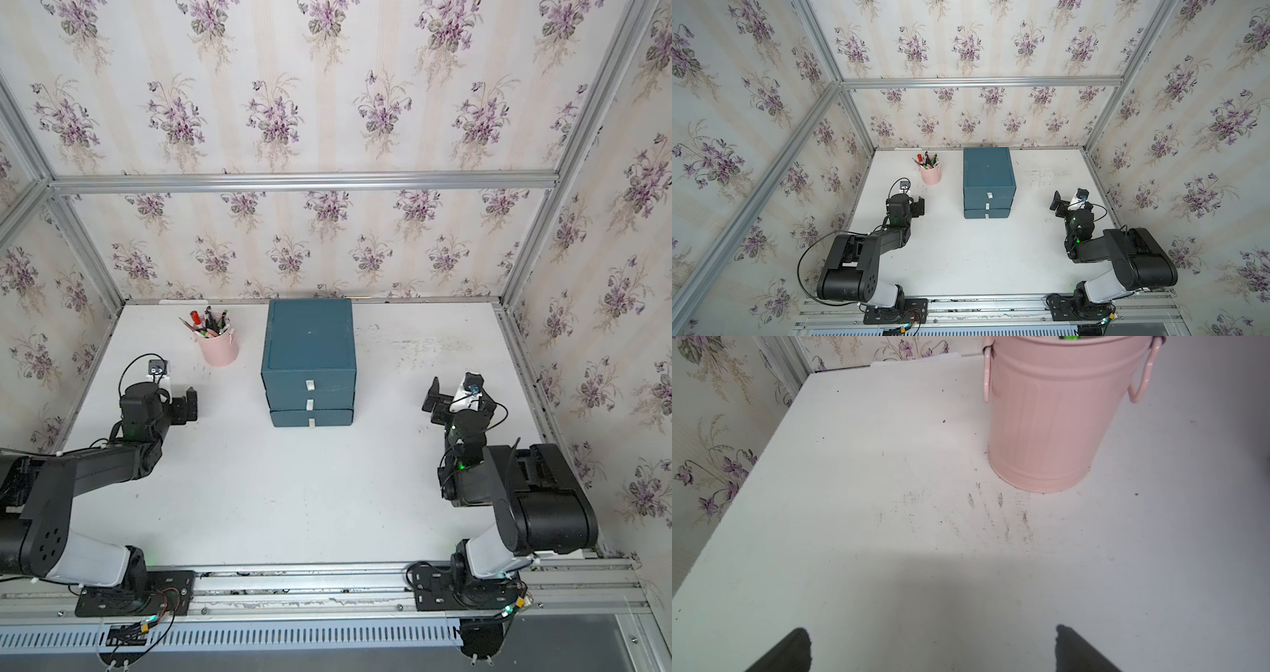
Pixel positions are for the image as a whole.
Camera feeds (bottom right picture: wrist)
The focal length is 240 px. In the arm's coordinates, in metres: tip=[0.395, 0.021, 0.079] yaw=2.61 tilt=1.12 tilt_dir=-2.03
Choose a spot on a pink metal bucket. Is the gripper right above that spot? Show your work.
Pink metal bucket: at (1052, 411)
Spot straight below the gripper: (953, 661)
Error right in the image: about 0.074 m
Error up in the image: about 0.118 m
Image right, in the arm's axes = (cos(yaw), sin(yaw)) = (cos(2.61), sin(2.61)) = (-0.862, 0.507)
Image up, in the arm's axes = (-sin(yaw), cos(yaw)) = (-0.507, -0.862)
Move = error right * image right + error up * image up = 0.074 * (-0.862, 0.507) + 0.118 * (-0.507, -0.862) = (-0.124, -0.064) m
New position = tip + move = (0.395, 0.021) + (-0.124, -0.064) = (0.271, -0.043) m
Distance to move = sqrt((-0.124)^2 + (-0.064)^2) = 0.140 m
Lined up (within 0.02 m)? 0.140 >= 0.02, so no
